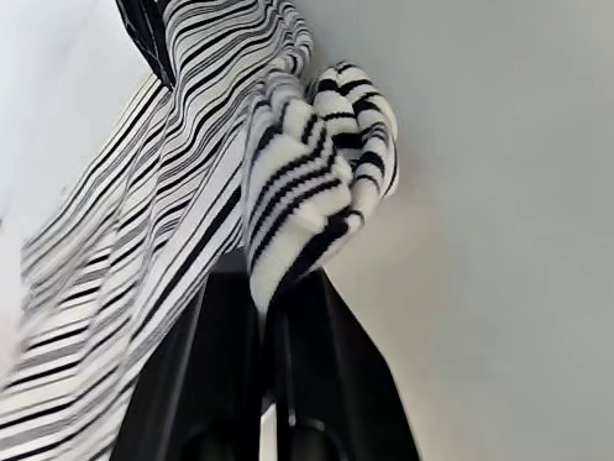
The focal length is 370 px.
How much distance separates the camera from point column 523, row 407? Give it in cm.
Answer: ~10.0 centimeters
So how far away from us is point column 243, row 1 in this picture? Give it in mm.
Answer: ~221 millimeters
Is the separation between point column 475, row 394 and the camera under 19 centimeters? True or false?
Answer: True
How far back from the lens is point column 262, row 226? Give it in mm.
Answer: ~66 millimeters
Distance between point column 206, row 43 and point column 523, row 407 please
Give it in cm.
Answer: ~21.7 centimeters
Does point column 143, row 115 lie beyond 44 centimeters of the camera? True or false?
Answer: False
